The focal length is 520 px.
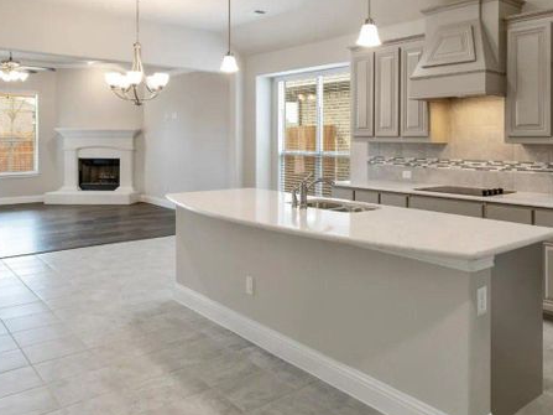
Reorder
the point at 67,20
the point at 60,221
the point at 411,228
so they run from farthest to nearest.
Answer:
the point at 60,221
the point at 67,20
the point at 411,228

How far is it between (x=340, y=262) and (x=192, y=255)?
1.76 m

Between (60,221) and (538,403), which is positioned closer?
(538,403)

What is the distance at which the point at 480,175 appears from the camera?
4.46 metres

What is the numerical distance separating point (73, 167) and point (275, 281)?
28.1ft

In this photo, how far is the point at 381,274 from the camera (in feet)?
8.40

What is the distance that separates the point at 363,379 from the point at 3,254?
5.04m

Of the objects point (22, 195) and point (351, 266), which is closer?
point (351, 266)

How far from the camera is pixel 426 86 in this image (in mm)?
4322

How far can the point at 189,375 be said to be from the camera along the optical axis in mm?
3128

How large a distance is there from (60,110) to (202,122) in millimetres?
3451

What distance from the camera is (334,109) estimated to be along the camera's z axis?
6.40m

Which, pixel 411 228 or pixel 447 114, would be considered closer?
pixel 411 228

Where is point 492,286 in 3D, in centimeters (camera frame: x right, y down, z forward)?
(99, 36, 231)

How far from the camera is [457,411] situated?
225 cm

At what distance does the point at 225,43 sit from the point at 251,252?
4482 millimetres

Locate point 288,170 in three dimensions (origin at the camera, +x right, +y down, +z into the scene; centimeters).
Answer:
(20, -55, 742)

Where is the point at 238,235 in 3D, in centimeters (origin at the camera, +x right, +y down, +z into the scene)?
(-24, 18, 364)

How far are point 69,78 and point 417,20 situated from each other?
8.00m

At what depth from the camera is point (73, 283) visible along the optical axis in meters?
5.09

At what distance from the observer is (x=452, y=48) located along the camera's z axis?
13.1ft

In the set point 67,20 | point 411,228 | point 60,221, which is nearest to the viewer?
point 411,228

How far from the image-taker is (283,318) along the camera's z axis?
10.7ft
